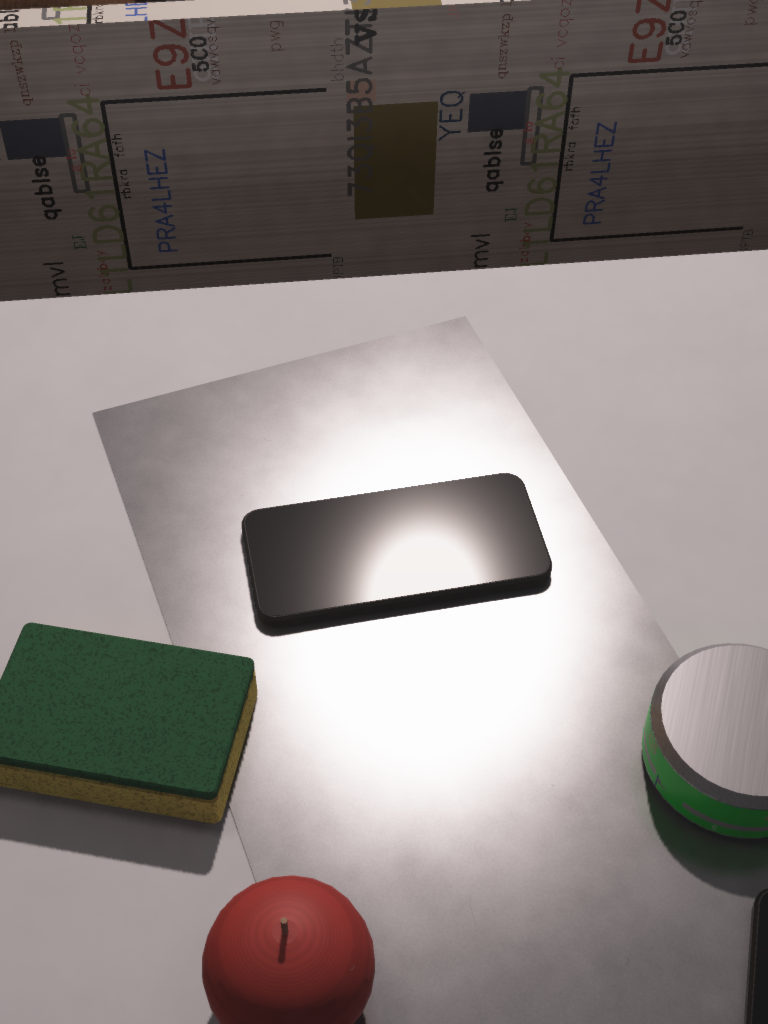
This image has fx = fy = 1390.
Comparing the point at (210, 774) with the point at (700, 397), the nearer to the camera is the point at (210, 774).
From the viewpoint of this photo, the phone at pixel (393, 549) is 706 mm away.
The range from the camera to the point at (431, 497) is 729 mm.
The camera's distance to the point at (203, 909) comes out to 591 mm.
Of the point at (75, 392) and the sponge at pixel (124, 721), the one in front from the camera's view is the sponge at pixel (124, 721).
The distance between the lens and the point at (436, 666) is 671 mm.
The distance separating the phone at pixel (393, 549) and the sponge at pixel (124, 721) is roughly 167 mm.
